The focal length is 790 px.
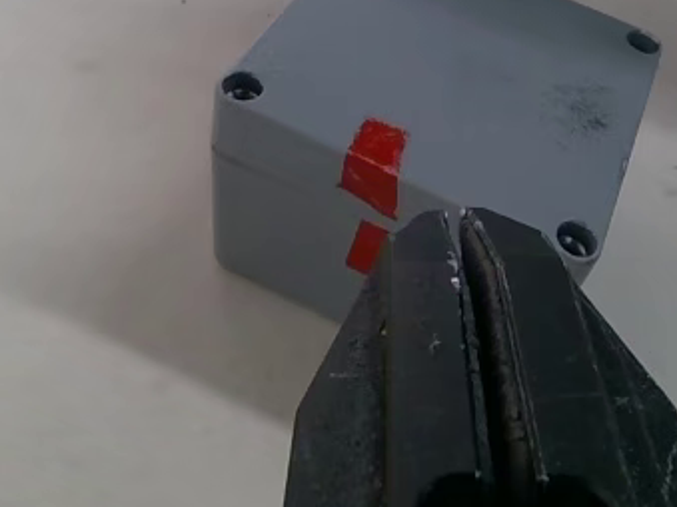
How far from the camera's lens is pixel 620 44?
16.5 cm

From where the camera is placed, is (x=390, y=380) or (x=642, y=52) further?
(x=642, y=52)

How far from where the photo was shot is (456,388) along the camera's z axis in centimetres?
6.5

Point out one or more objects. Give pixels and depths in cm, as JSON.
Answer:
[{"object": "red label", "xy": [374, 160], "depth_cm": 13.8}]

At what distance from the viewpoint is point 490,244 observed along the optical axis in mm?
80

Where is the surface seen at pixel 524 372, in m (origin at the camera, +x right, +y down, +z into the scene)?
(0.015, 0.010, 0.065)

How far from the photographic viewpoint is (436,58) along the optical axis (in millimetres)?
155

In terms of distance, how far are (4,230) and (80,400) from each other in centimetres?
4.5

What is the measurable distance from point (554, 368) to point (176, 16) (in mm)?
191

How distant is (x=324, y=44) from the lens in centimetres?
15.3

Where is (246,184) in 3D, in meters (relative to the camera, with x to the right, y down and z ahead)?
(-0.018, -0.014, 0.155)

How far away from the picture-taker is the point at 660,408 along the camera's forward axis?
65 millimetres

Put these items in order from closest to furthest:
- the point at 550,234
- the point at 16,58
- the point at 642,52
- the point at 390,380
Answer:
the point at 390,380, the point at 550,234, the point at 642,52, the point at 16,58

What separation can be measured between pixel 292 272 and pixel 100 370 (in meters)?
0.044

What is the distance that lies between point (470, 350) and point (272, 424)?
0.337 feet

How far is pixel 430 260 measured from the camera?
8.0 centimetres

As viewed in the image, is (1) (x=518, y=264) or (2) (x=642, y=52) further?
(2) (x=642, y=52)

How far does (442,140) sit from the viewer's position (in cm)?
14.3
